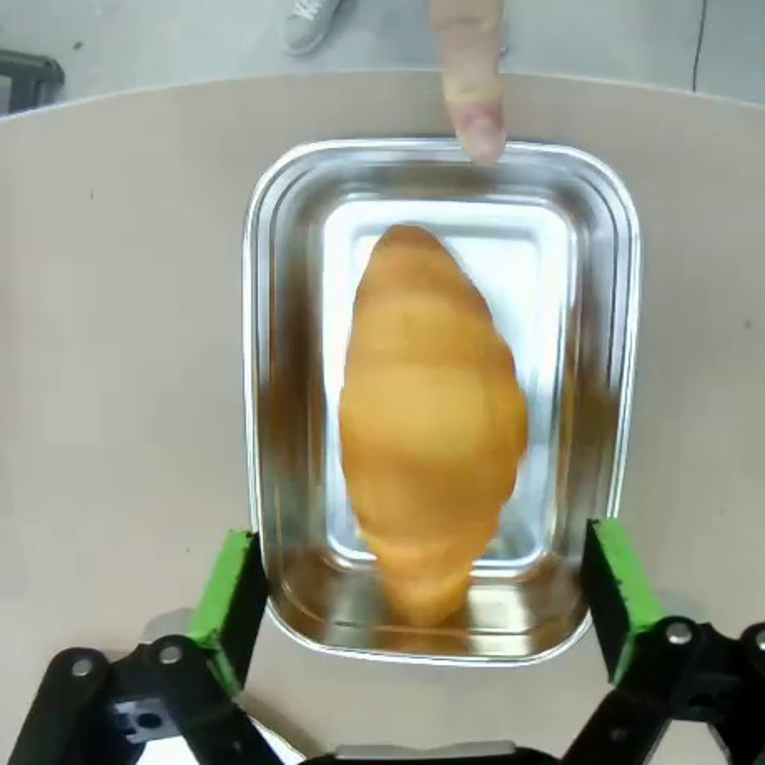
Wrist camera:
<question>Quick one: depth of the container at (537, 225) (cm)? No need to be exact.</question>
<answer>22</answer>
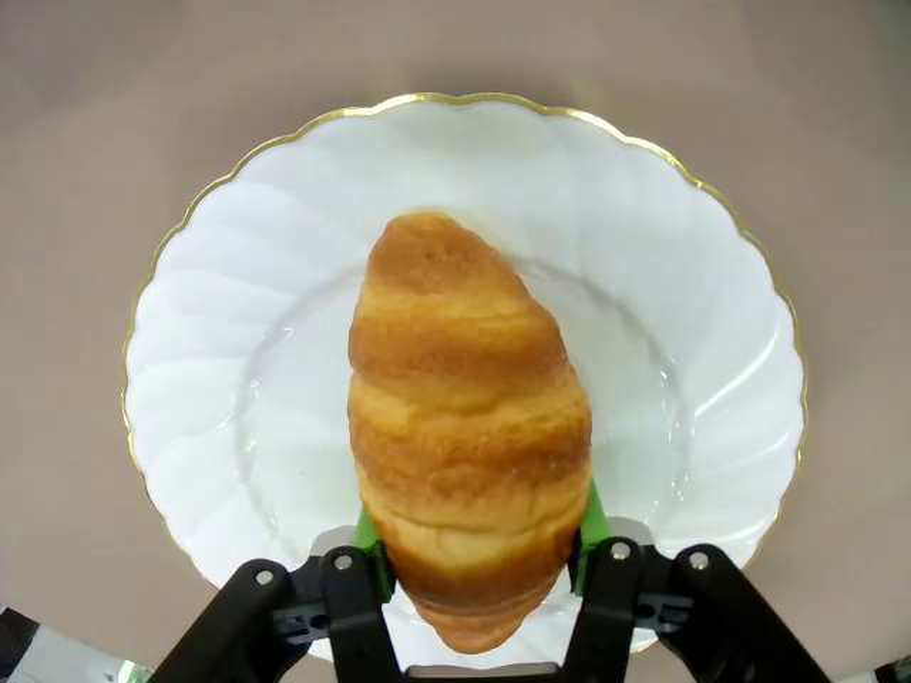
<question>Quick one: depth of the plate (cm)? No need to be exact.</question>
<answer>13</answer>
